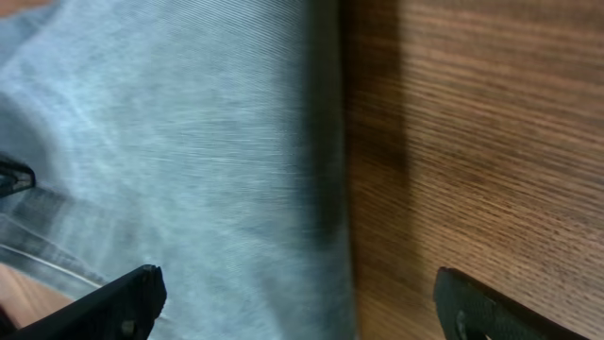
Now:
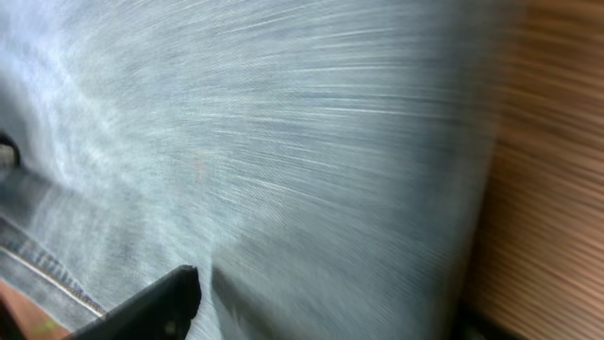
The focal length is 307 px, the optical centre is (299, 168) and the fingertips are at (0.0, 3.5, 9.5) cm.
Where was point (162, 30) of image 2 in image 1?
[145, 73]
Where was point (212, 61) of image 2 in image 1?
[180, 90]
